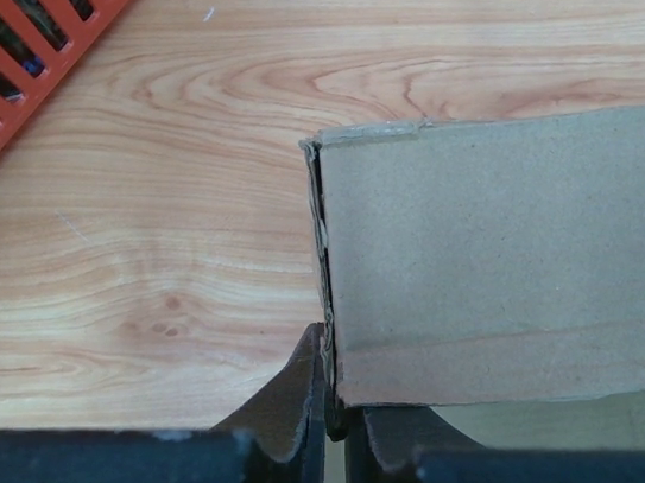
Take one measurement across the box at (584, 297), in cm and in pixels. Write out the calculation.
True span ≈ 5.6 cm
Endpoints: (568, 115), (593, 396)
Span in the image = √((593 − 568)² + (396 − 115)²) = 282 px
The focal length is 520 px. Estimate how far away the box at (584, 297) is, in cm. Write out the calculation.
Depth = focal length × true span / span in the image = 520 × 5.6 / 282 = 10.3 cm
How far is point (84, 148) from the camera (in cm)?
21.6
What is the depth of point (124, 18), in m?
0.226
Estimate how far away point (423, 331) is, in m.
0.095
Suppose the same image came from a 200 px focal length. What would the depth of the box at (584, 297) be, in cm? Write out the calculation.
Depth = focal length × true span / span in the image = 200 × 5.6 / 282 = 4.0 cm
